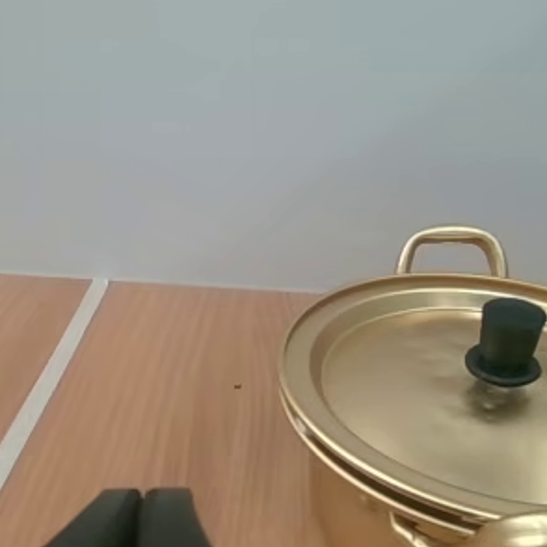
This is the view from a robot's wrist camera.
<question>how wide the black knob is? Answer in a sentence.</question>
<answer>It measures about 0.021 m.</answer>
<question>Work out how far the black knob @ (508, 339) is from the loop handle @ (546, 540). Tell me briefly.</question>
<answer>Close to 0.093 m.</answer>
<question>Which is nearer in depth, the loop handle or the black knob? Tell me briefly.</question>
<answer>Closer: the loop handle</answer>
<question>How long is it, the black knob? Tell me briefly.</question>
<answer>Roughly 0.033 m.</answer>
